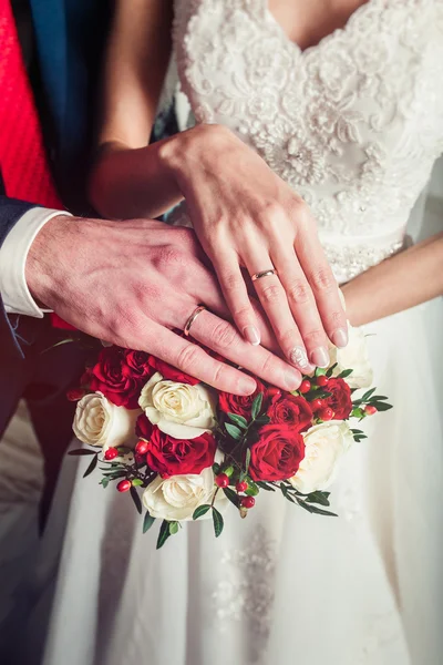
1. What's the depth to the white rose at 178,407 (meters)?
0.418
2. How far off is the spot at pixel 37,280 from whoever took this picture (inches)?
18.8
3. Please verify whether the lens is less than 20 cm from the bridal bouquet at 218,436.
no
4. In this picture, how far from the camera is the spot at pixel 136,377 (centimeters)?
44.1
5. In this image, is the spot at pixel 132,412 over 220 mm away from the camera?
yes
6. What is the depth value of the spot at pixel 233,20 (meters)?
0.562
